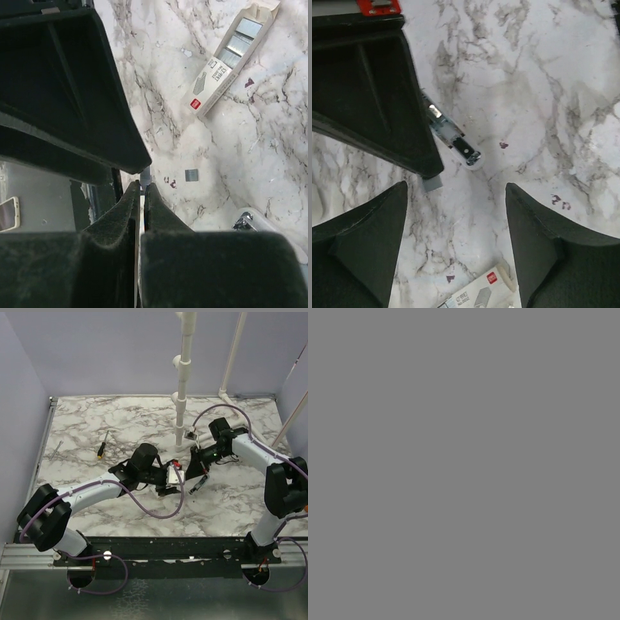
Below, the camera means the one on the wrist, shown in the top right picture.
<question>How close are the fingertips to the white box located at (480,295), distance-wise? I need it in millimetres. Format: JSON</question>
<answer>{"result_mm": 136}</answer>
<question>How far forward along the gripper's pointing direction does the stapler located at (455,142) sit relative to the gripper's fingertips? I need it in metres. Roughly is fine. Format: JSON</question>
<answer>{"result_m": 0.11}</answer>
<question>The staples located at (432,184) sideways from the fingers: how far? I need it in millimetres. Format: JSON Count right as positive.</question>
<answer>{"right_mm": -15}</answer>
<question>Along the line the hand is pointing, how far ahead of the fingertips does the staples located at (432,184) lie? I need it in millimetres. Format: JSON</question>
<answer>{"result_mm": 6}</answer>
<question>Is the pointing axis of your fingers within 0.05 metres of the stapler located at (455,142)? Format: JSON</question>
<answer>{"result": false}</answer>
